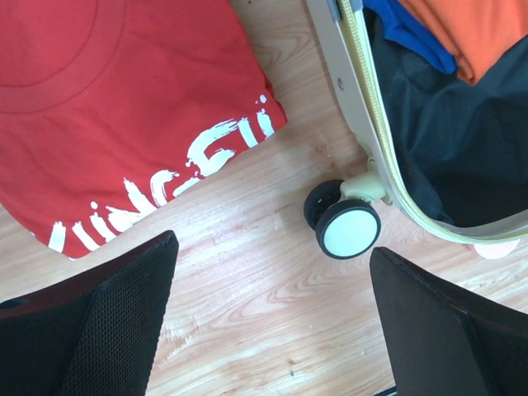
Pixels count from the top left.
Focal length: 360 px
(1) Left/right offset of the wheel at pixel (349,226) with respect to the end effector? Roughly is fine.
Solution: right: 59 mm
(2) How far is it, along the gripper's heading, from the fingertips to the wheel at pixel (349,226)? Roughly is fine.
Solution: 89 mm
